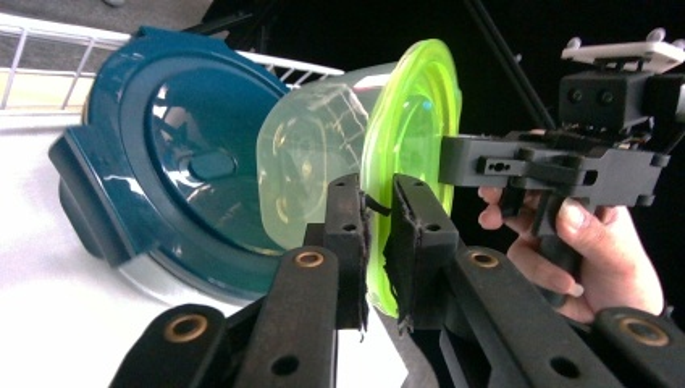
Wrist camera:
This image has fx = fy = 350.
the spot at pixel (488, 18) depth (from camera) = 1.006 m
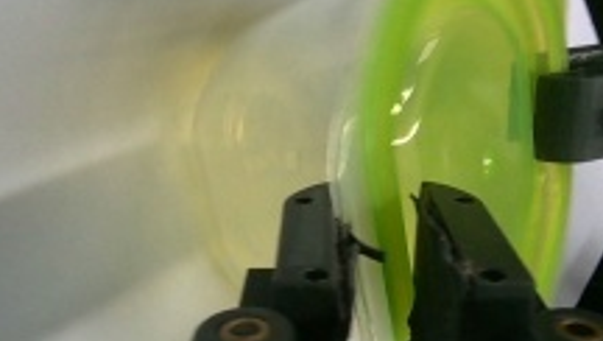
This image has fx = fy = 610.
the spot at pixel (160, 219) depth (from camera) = 0.144 m
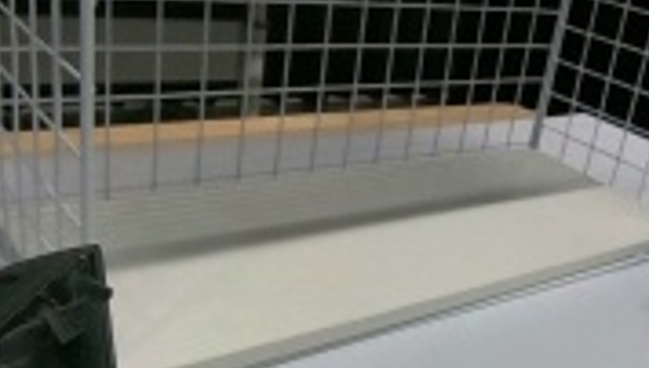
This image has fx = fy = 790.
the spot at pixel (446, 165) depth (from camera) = 0.551 m
